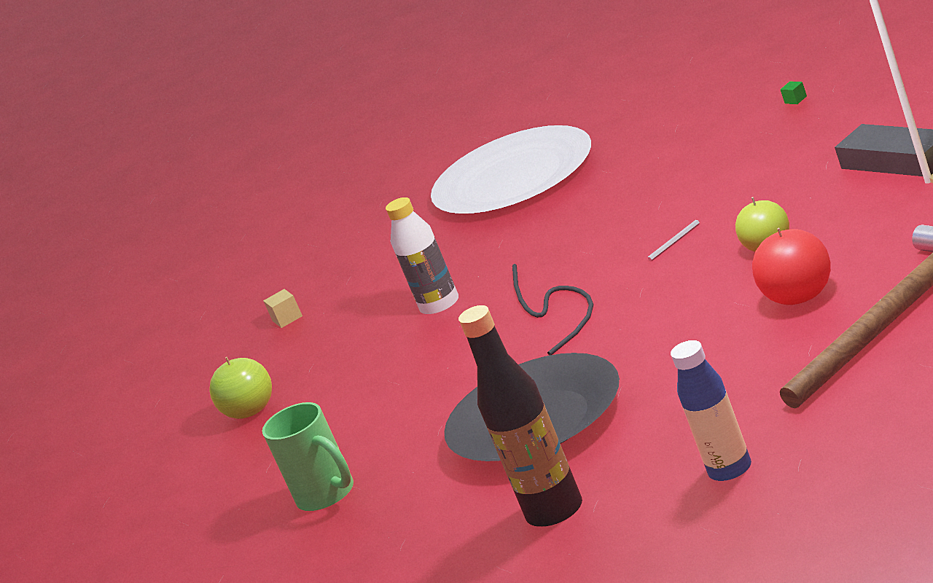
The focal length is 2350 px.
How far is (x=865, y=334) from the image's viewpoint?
2.363m

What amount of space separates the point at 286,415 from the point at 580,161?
652 mm

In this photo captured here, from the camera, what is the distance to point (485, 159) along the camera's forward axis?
122.25 inches

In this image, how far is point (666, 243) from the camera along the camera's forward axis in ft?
8.911

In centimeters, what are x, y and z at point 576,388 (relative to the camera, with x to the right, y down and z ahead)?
(11.7, 10.3, 250.2)

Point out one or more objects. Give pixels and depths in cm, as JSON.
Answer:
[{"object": "plate", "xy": [511, 169], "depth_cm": 306.1}, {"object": "mug", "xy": [307, 456], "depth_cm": 245.7}]

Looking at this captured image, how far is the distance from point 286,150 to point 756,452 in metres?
1.311

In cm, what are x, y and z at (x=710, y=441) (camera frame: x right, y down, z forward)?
(23.2, 14.3, 223.7)

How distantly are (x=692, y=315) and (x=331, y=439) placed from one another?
1.373 ft

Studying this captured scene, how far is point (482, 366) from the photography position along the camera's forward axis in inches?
88.05

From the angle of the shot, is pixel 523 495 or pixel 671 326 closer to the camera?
pixel 523 495

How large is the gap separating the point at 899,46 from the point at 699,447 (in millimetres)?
913

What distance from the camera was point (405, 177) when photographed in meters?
3.173

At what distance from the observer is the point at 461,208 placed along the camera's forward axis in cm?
298.7

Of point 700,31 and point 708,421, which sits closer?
point 708,421

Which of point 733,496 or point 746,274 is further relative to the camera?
point 746,274

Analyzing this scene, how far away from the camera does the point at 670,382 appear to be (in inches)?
96.58

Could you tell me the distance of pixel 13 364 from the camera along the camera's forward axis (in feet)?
10.177
